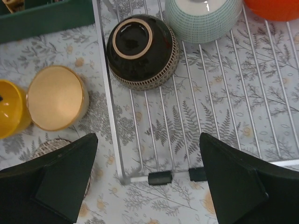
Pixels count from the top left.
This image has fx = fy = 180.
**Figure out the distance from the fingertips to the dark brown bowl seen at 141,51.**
Roughly 124 mm.

